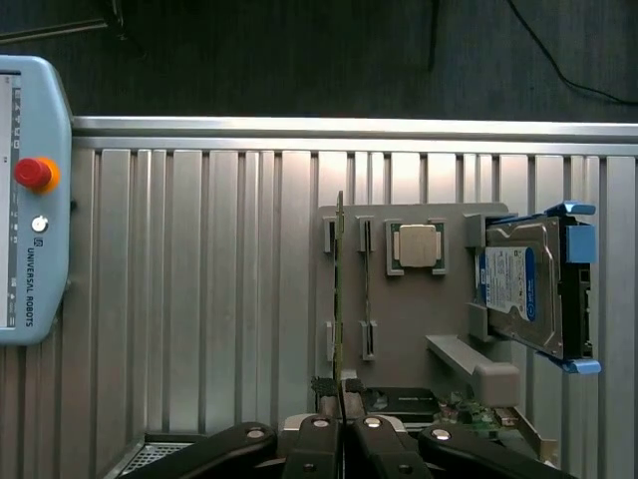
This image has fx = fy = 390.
Is the spot at <181, 460> further back in the scene than the spot at <372, 375>? Yes or no? Answer: no
Work out how far the spot at <240, 79> is from the camera's viewpoint. I need it in mm. No need to be exact. Tell me briefly. Answer: Maybe 1276 millimetres.
Please estimate how far the spot at <372, 375> lies from the spot at <464, 285>. I need it in mm. No need to be exact. Answer in a sentence. Answer: That's roughly 137 millimetres.
How far into the scene is the spot at <475, 292>, counting from the camera, in mm? No need to be exact. Tell me briefly. Answer: Depth: 419 millimetres.
Between the spot at <629, 300> and the spot at <93, 376>, what's the distance, in mm? No need to be exact. Tell me briefly. Answer: About 597 millimetres apart.
how far away is the spot at <464, 285> from the camera in this shot
I need it in mm. No need to be exact. Answer in a sentence. Answer: I'd estimate 420 millimetres.
